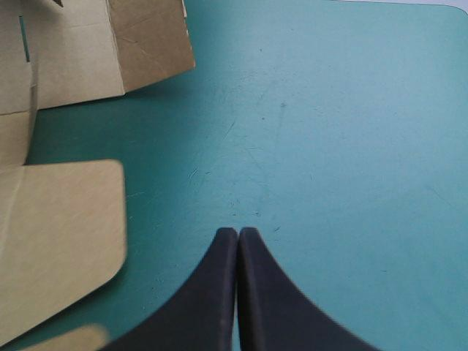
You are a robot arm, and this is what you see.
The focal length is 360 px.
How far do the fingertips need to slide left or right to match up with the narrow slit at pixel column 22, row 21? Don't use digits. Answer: twenty-four centimetres to the left
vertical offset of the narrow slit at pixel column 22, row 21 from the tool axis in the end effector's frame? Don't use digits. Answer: seven centimetres up
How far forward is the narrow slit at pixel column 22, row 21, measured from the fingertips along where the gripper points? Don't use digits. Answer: thirty-four centimetres
